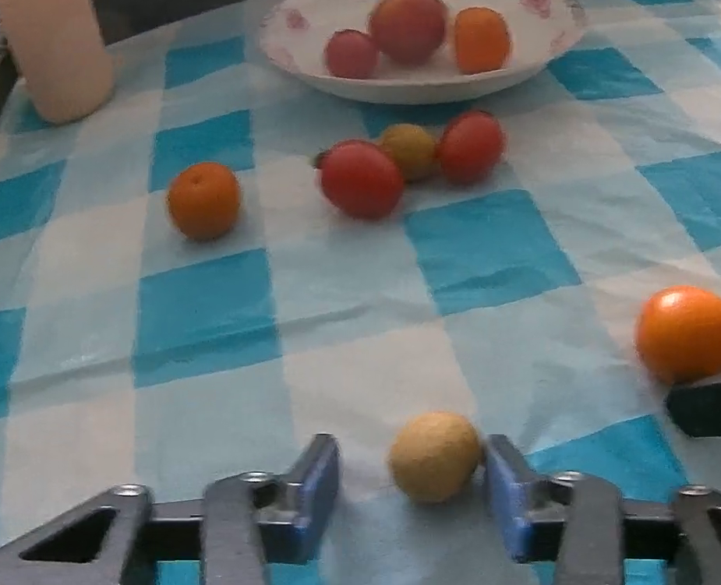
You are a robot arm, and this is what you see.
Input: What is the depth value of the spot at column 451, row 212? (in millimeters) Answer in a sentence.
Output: The range from the camera to the spot at column 451, row 212 is 237 mm.
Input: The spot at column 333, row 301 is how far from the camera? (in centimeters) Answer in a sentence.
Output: Relative to the camera, the spot at column 333, row 301 sits at a depth of 21.4 cm.
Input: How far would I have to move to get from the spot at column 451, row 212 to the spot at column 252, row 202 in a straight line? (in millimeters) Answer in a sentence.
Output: Measured in 3D, the distance from the spot at column 451, row 212 to the spot at column 252, row 202 is 88 mm.
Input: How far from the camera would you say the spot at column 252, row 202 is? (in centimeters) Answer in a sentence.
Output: Along the camera's viewing axis, the spot at column 252, row 202 is 25.6 cm out.
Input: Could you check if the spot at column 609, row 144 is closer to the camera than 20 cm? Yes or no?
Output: No.
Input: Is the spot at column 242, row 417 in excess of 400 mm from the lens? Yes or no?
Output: No.
